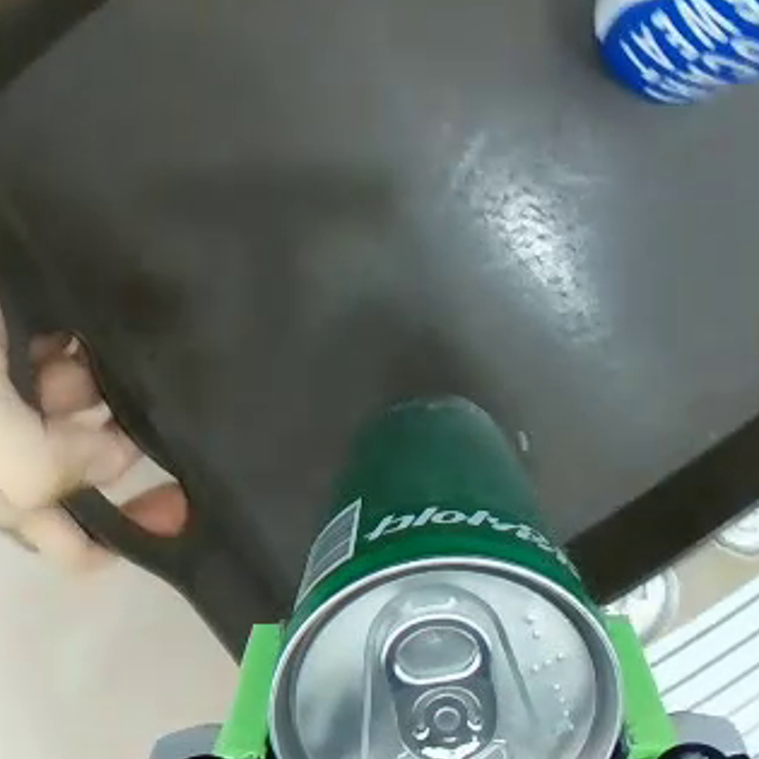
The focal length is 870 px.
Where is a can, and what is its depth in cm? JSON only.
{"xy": [446, 680], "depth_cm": 10.8}
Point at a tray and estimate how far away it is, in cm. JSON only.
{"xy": [287, 138], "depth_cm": 28.2}
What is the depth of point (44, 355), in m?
0.278
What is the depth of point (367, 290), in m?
0.293
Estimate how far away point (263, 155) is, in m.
0.284
